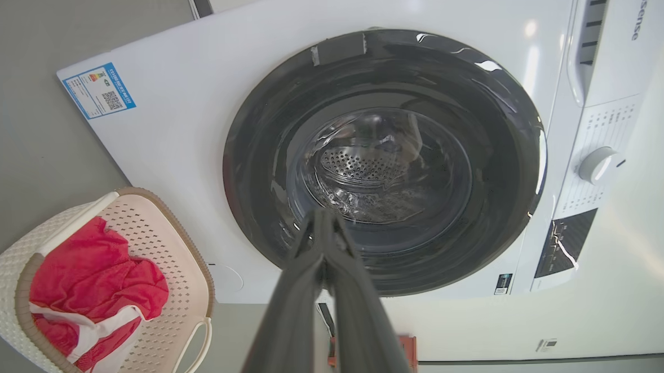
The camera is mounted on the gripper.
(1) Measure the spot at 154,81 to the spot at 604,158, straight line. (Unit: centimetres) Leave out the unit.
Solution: 76.7
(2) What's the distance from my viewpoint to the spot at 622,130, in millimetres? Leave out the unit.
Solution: 434
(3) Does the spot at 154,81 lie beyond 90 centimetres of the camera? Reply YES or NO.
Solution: NO
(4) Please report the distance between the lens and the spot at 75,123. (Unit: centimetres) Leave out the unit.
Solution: 48.5
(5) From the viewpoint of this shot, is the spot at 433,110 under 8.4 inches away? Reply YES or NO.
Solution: NO
